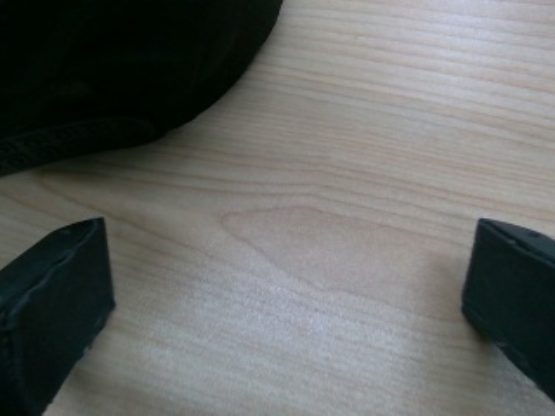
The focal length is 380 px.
[INFO] the spot at (548,222) camera distance: 11.8 cm
[INFO] estimated 3D distance, the spot at (281,193) to the spot at (548,222): 8.1 cm
[INFO] camera-to-spot at (354,387) distance: 9.6 cm
[INFO] the spot at (281,193) z-depth: 12.0 cm
[INFO] the spot at (354,387) to the spot at (469,342) dist: 3.3 cm
[INFO] lens-to-spot at (141,156) distance: 12.4 cm
[INFO] the spot at (469,342) z distance from camera: 10.2 cm
